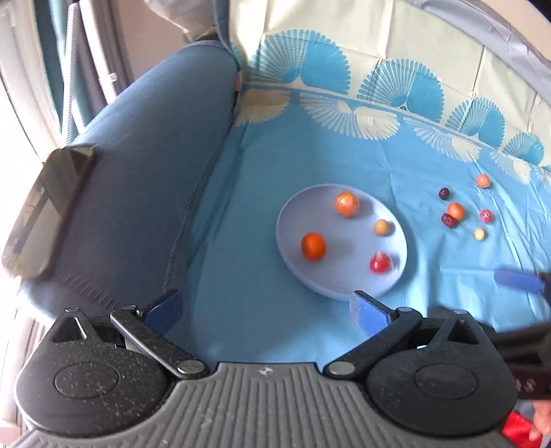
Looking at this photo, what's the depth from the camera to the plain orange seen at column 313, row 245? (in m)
0.319 m.

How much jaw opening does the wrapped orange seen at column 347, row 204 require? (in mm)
37 mm.

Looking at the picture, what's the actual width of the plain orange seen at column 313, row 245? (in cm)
3.3 cm.

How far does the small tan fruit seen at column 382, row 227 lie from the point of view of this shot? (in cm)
35.1 cm.

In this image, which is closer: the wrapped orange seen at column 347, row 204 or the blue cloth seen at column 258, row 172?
The wrapped orange.

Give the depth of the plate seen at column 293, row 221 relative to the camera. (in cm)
35.8 cm.

